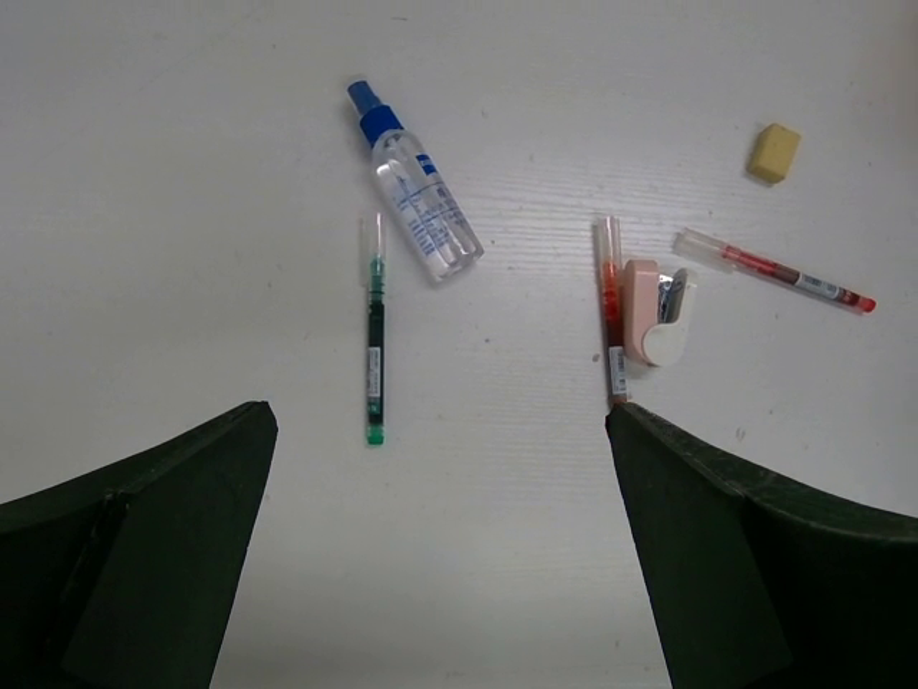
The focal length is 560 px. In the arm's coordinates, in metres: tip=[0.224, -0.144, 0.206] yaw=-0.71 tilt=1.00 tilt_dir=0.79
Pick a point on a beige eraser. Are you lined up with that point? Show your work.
Beige eraser: at (775, 152)
Where the gripper would land, going straight down: (421, 414)
Error right in the picture ≈ 0.232 m
Error up in the picture ≈ 0.168 m
Picture right, in the arm's axes = (cos(yaw), sin(yaw)) = (cos(-0.71), sin(-0.71)) = (0.758, -0.652)
Picture up, in the arm's axes = (-sin(yaw), cos(yaw)) = (0.652, 0.758)
Move = error right * picture right + error up * picture up = 0.232 * (0.758, -0.652) + 0.168 * (0.652, 0.758) = (0.285, -0.024) m
Target = tip + move = (0.224, -0.144) + (0.285, -0.024) = (0.509, -0.168) m
Distance to move = sqrt(0.285^2 + (-0.024)^2) = 0.286 m
Lined up (within 0.02 m)? 0.286 >= 0.02, so no
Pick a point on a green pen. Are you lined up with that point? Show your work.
Green pen: at (375, 338)
Where the gripper would land, going straight down: (421, 414)
Error right in the picture ≈ -0.027 m
Error up in the picture ≈ 0.045 m
Picture right, in the arm's axes = (cos(yaw), sin(yaw)) = (cos(-0.71), sin(-0.71)) = (0.758, -0.652)
Picture up, in the arm's axes = (-sin(yaw), cos(yaw)) = (0.652, 0.758)
Move = error right * picture right + error up * picture up = -0.027 * (0.758, -0.652) + 0.045 * (0.652, 0.758) = (0.009, 0.052) m
Target = tip + move = (0.224, -0.144) + (0.009, 0.052) = (0.233, -0.092) m
Distance to move = sqrt(0.009^2 + 0.052^2) = 0.053 m
Lined up (within 0.02 m)? 0.053 >= 0.02, so no
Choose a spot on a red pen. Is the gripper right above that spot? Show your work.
Red pen: at (608, 294)
Where the gripper would land, going straight down: (421, 414)
Error right in the picture ≈ 0.118 m
Error up in the picture ≈ 0.073 m
Picture right, in the arm's axes = (cos(yaw), sin(yaw)) = (cos(-0.71), sin(-0.71)) = (0.758, -0.652)
Picture up, in the arm's axes = (-sin(yaw), cos(yaw)) = (0.652, 0.758)
Move = error right * picture right + error up * picture up = 0.118 * (0.758, -0.652) + 0.073 * (0.652, 0.758) = (0.137, -0.022) m
Target = tip + move = (0.224, -0.144) + (0.137, -0.022) = (0.361, -0.166) m
Distance to move = sqrt(0.137^2 + (-0.022)^2) = 0.139 m
Lined up (within 0.02 m)? 0.139 >= 0.02, so no
